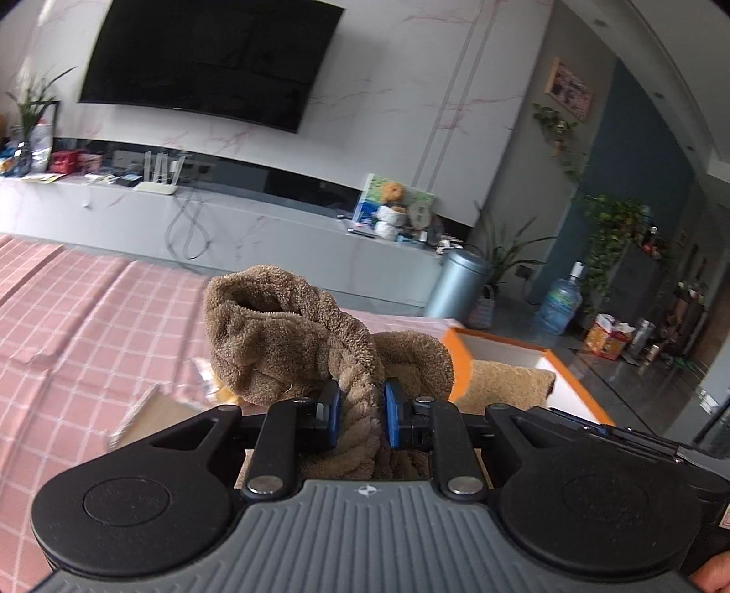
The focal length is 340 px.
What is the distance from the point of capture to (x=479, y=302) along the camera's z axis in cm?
184.5

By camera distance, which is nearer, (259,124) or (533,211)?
(259,124)

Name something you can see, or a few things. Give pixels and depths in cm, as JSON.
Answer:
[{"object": "pink checked tablecloth", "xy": [91, 319], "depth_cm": 36.7}, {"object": "brown plush", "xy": [278, 332], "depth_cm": 13.3}]

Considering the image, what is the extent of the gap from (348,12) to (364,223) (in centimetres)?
117.6

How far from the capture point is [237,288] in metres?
0.140

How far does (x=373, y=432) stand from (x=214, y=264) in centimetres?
155.5

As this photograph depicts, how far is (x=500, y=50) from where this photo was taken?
147.3 centimetres

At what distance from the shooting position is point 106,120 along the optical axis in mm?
1163

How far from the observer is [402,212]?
5.609 feet

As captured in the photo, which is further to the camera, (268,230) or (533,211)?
(533,211)

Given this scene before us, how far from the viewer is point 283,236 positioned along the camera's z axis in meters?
1.508

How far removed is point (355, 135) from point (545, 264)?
5.573 ft

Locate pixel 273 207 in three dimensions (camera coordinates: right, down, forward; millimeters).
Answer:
(-457, -475, 1588)

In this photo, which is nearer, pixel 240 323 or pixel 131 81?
pixel 240 323

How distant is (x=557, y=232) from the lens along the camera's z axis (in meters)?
2.238

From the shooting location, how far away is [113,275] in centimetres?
47.6

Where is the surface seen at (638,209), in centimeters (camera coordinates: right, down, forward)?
(221.1, -77.2, 204.0)

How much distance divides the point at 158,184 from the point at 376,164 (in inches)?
43.79
